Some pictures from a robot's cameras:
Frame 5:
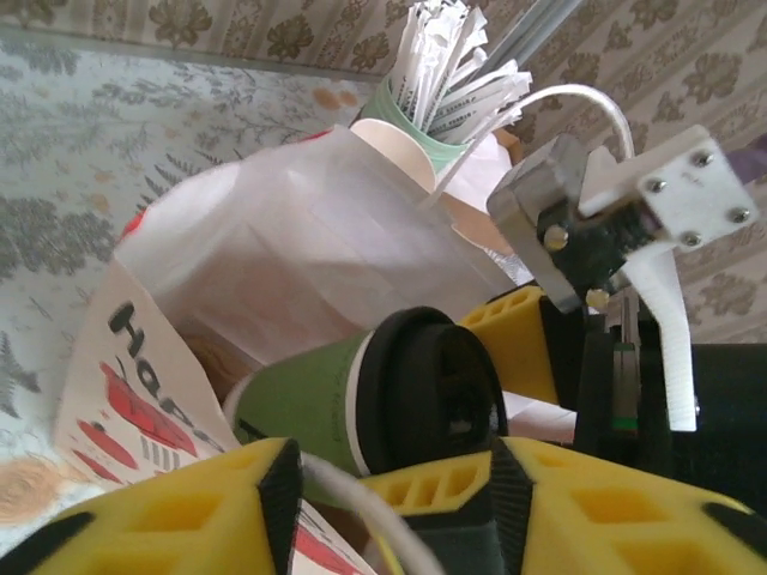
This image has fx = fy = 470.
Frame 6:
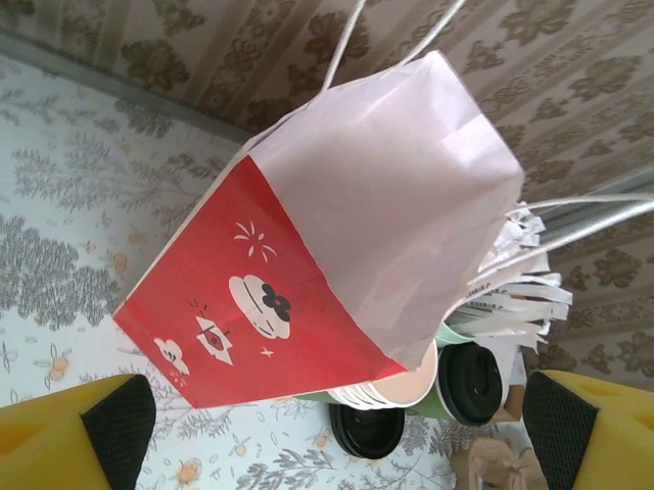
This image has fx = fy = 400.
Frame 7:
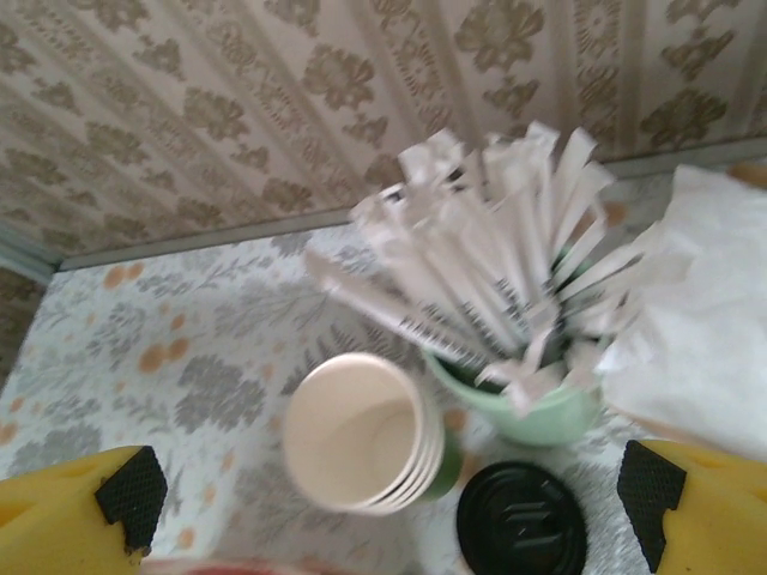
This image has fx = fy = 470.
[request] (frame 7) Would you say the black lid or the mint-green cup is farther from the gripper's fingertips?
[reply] the black lid
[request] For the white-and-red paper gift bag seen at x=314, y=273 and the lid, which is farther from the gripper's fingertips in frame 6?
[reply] the lid
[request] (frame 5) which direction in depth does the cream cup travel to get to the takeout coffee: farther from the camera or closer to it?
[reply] closer
